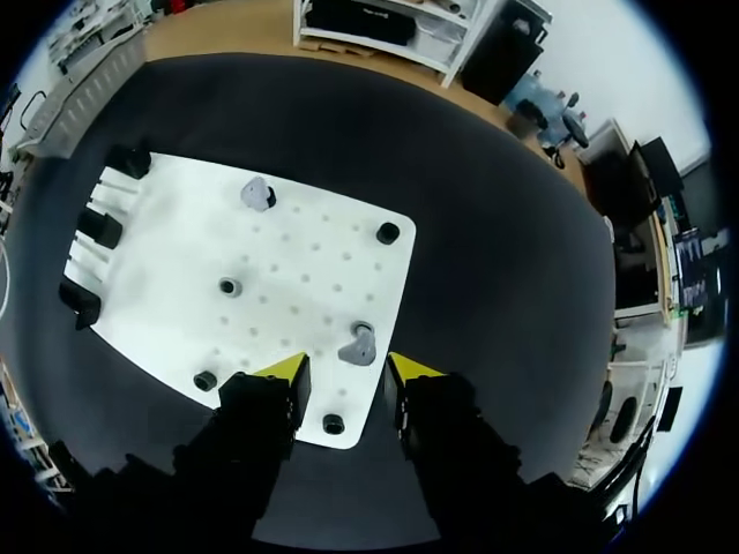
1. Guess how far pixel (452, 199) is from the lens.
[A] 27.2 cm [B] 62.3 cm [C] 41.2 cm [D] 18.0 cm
D
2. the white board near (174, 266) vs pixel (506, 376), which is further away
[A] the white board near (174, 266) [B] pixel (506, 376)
B
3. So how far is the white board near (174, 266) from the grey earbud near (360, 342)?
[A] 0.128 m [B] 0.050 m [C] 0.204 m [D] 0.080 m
A
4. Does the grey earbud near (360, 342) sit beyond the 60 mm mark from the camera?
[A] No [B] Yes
B
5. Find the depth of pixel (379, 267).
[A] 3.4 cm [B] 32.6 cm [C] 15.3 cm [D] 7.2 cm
C
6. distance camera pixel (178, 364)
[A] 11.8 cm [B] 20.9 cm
A
